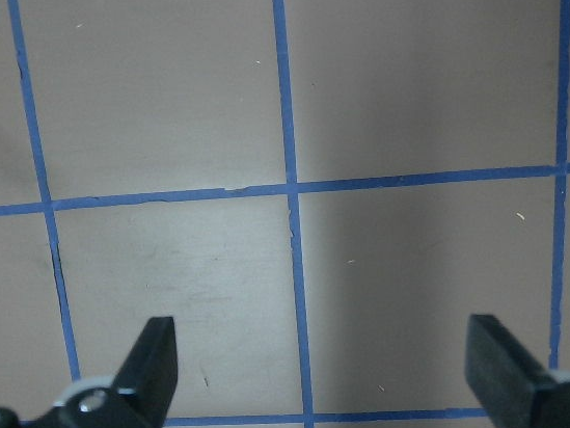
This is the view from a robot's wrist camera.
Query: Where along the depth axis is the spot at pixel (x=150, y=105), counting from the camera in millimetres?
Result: 444
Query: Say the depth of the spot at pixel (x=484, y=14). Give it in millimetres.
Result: 408
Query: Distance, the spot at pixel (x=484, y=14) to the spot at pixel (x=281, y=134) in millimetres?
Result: 200
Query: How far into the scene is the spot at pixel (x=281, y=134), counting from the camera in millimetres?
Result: 441
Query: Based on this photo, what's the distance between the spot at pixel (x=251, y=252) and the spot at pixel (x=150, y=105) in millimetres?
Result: 166
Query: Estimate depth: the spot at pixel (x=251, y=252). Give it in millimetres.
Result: 466
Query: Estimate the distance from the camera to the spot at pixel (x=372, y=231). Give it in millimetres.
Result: 453
